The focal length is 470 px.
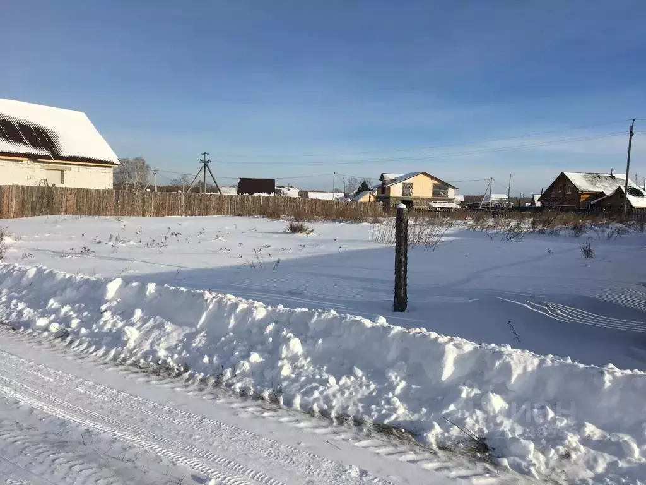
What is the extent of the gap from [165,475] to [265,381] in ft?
5.17

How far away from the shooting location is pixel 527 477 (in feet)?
10.4

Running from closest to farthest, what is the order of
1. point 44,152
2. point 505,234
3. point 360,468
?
1. point 360,468
2. point 505,234
3. point 44,152

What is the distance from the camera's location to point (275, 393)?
170 inches

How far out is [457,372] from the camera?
4250 millimetres

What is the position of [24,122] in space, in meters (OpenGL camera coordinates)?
(-18.28, 7.32, -28.80)

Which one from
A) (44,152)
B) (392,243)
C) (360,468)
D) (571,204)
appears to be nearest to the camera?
(360,468)

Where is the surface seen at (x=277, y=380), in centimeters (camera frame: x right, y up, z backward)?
(-43, -133, -454)

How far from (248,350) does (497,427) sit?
262cm

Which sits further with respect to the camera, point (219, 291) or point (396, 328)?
point (219, 291)

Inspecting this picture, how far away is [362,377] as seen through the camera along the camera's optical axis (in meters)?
4.46

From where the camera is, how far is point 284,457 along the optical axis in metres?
3.31

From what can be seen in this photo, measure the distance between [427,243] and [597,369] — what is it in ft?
35.6

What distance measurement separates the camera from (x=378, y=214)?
38.4 m

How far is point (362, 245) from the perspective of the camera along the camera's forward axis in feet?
50.2

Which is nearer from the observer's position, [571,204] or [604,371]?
[604,371]

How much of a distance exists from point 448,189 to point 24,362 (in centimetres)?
7253

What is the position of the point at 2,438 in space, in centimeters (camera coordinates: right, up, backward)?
(-233, -142, -342)

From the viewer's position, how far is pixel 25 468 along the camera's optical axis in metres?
3.06

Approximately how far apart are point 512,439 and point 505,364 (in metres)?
0.75

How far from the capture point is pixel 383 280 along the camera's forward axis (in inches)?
363

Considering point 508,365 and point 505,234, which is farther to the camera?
point 505,234

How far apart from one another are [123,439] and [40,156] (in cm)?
2875
